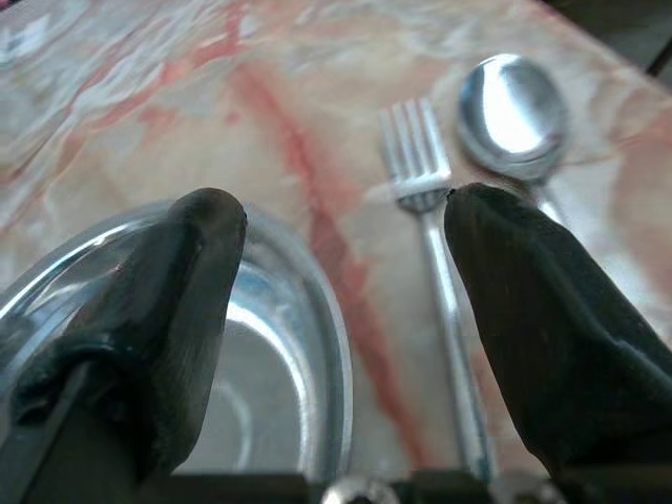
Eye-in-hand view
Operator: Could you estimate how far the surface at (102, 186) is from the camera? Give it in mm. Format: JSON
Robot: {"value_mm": 268}
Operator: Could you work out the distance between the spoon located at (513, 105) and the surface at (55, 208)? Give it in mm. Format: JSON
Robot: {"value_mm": 272}
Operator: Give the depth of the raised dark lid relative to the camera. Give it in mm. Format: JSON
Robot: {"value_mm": null}
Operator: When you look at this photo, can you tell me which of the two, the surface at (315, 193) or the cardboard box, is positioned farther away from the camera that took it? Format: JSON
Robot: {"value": null}
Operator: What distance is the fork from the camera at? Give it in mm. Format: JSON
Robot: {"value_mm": 184}
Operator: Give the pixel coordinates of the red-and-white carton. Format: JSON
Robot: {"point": null}
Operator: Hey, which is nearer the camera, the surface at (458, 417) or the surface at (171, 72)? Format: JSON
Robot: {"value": "surface at (458, 417)"}
